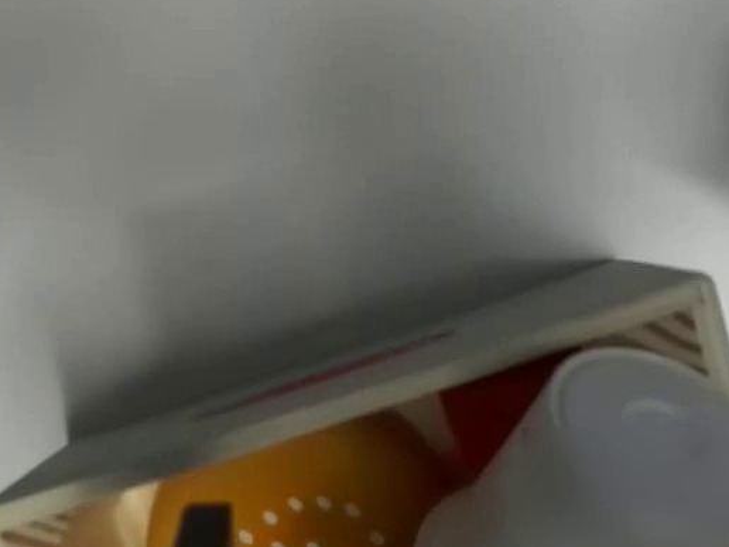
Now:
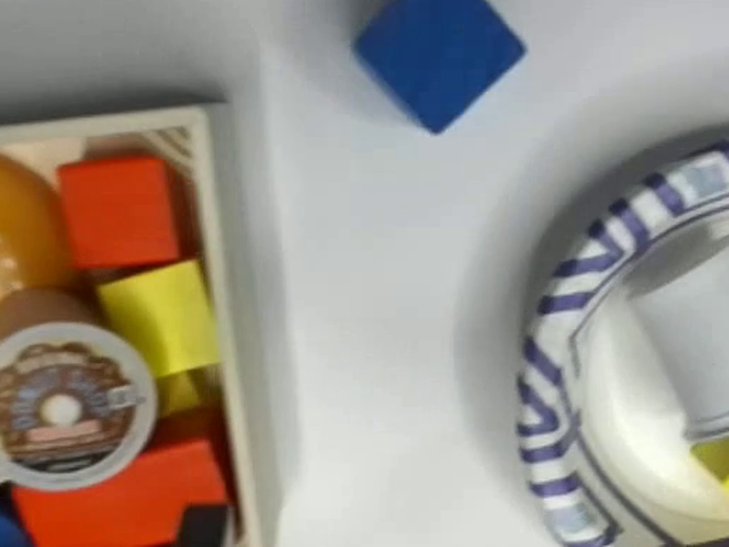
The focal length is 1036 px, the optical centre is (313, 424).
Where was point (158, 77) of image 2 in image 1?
[514, 247]
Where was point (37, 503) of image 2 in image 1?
out of view
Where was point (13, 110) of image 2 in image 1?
[327, 336]
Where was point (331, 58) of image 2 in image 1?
out of view
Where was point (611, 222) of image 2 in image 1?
out of view
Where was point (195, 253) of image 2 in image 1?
hidden
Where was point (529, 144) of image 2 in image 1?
out of view
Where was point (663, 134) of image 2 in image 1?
out of view
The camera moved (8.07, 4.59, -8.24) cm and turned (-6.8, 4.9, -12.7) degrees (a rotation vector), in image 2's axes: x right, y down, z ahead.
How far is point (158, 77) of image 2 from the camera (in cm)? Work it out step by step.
Same point in image 1: (514, 247)
Lens distortion: small
With the camera's turn undone = (514, 247) rotated by (6.8, -4.9, 12.7) degrees = (476, 162)
Shift in x = 476 - 158 = 318 px
Pixels from centre = 476 - 313 = 163 px
Depth = (focal length * move right - pixels from centre * move ahead) / shift = (1036 * 8.07 - 163 * (-8.24)) / 318 = (8360.52 - (-1343.12)) / 318 = 9703.64 / 318 = 30.5 cm
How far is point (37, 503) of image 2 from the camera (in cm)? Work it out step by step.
Same point in image 1: out of view, so can't triangulate
Estimated depth ≈ 29.6 cm
